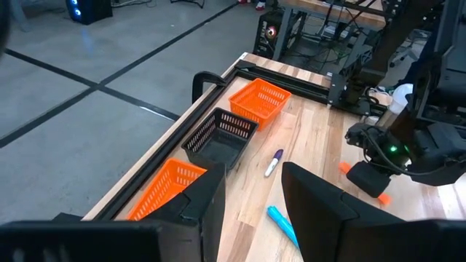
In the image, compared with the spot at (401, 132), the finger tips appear lower.
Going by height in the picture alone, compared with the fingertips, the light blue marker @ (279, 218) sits lower.
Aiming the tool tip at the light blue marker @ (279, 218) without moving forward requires 6.8 centimeters right and 22.9 centimeters down.
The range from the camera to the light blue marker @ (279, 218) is 41.7 centimeters.
